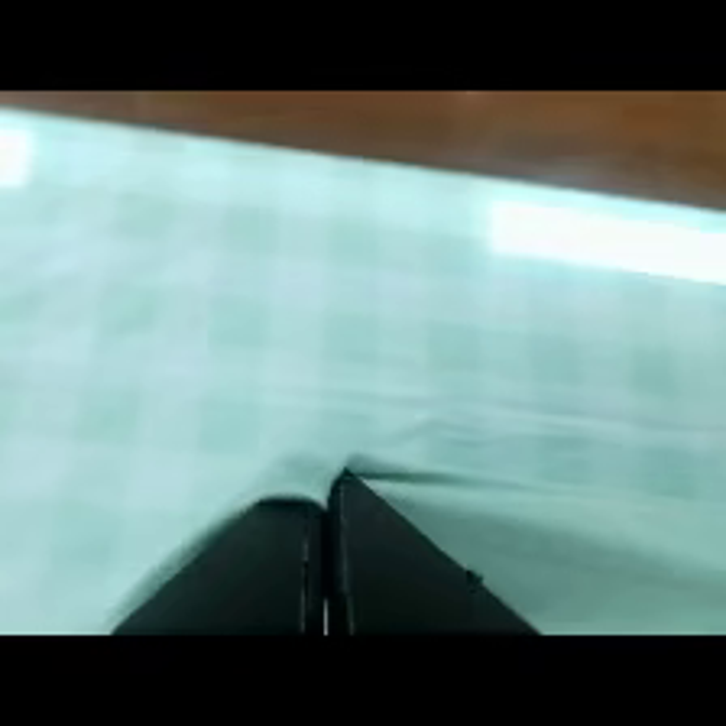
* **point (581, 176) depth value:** 0.596 meters
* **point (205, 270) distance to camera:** 0.538 meters
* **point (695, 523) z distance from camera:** 0.524 meters
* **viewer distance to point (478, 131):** 0.571 meters
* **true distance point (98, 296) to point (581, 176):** 0.368 meters
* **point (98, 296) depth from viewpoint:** 0.518 meters
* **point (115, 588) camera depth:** 0.450 meters
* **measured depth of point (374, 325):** 0.543 meters
